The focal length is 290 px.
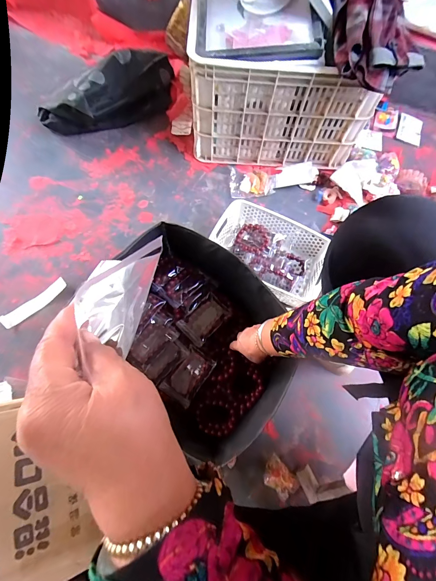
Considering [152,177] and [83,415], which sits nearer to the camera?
[83,415]

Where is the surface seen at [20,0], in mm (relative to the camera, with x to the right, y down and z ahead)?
(-853, -1254, 1235)

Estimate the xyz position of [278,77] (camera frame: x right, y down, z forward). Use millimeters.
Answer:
(142, -502, 673)

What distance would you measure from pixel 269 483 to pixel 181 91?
1220mm

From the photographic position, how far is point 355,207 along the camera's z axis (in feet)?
2.873

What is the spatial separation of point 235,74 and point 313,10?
9.15 inches

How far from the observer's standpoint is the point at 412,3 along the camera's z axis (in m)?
0.981

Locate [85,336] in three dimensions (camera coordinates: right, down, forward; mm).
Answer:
(-88, 31, 190)

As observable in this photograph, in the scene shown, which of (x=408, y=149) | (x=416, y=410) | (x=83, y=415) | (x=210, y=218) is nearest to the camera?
(x=83, y=415)

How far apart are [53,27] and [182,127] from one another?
912 mm

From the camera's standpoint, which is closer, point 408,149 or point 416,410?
point 416,410

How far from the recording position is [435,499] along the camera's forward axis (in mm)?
168

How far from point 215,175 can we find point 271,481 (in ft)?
2.792

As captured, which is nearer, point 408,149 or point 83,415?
point 83,415

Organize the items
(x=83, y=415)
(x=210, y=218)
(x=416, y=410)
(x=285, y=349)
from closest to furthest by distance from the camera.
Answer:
1. (x=83, y=415)
2. (x=416, y=410)
3. (x=285, y=349)
4. (x=210, y=218)

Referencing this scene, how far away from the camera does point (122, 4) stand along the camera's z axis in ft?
3.680

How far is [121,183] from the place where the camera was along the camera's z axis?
35.31 inches

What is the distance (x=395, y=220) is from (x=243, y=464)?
0.573 m

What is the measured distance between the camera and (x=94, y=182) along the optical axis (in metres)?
0.893

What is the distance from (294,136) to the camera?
844 mm

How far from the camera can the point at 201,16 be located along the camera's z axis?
712 mm

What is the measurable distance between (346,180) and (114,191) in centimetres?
71.5

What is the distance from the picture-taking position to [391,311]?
260mm
